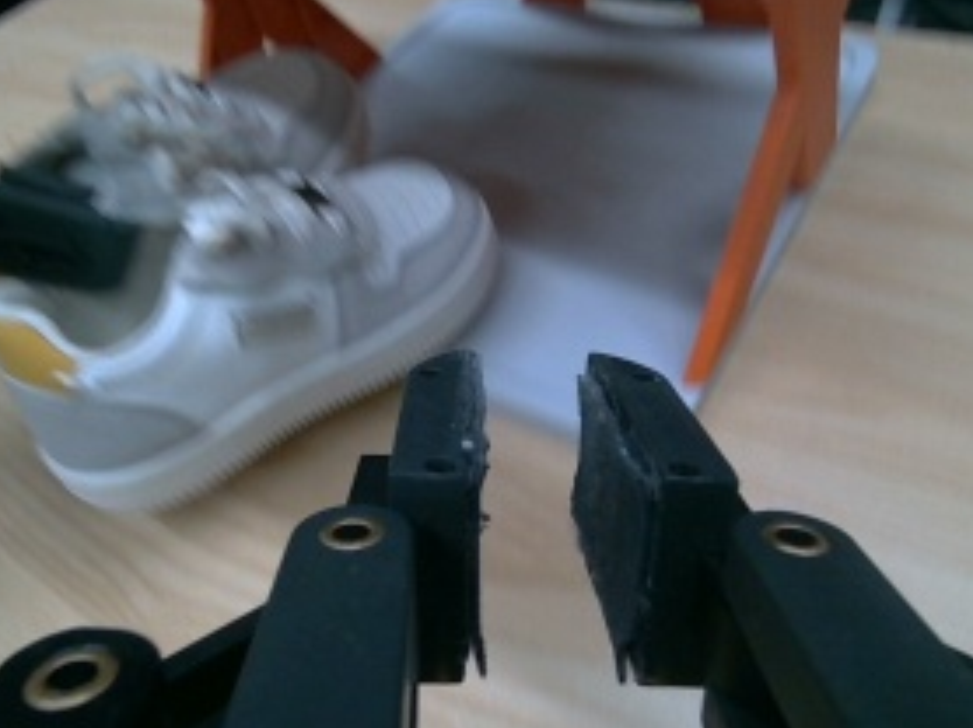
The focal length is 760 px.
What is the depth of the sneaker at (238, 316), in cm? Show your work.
True size ≈ 15.4 cm
Opposite edges: (28, 418), (479, 200)
Size in the image = √((479 - 28)² + (418 - 200)²) = 501 px
Distance from the camera = focal length · true size / size in the image = 760 · 15.4 / 501 = 23.4 cm
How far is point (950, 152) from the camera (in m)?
0.311
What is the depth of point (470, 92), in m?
0.377
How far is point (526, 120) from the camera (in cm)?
35.4
